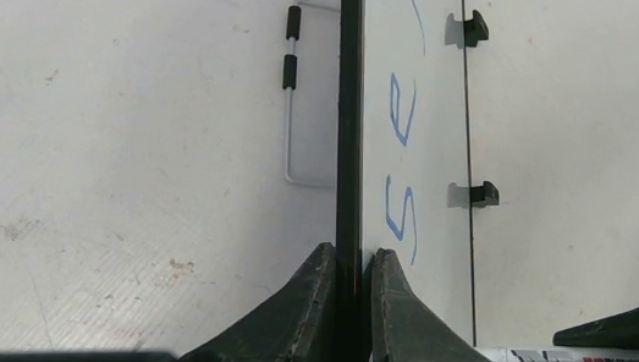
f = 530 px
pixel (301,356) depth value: 0.075 m
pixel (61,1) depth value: 0.383 m
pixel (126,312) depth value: 0.345 m
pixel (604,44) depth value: 0.525 m
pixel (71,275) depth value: 0.342 m
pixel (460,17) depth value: 0.470 m
